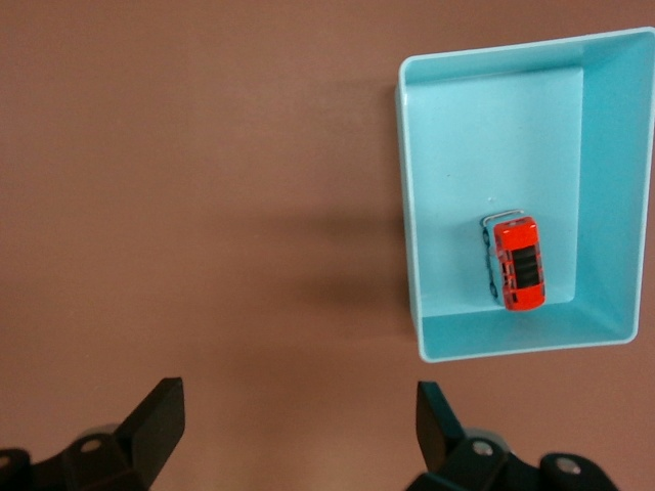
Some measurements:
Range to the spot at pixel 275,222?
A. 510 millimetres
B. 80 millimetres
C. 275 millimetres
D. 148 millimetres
A. 510 millimetres
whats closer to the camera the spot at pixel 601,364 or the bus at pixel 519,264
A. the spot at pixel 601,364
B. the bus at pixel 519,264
B. the bus at pixel 519,264
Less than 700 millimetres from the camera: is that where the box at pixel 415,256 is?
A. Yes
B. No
A. Yes
